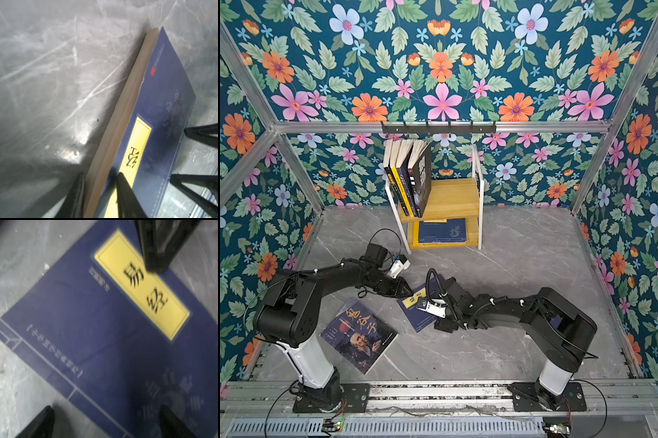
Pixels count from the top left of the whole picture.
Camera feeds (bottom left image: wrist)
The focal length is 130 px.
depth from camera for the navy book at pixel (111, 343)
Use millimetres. 110 mm.
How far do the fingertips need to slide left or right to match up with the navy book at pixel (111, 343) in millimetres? Right by 7 mm.
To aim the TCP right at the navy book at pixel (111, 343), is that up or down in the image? Up.
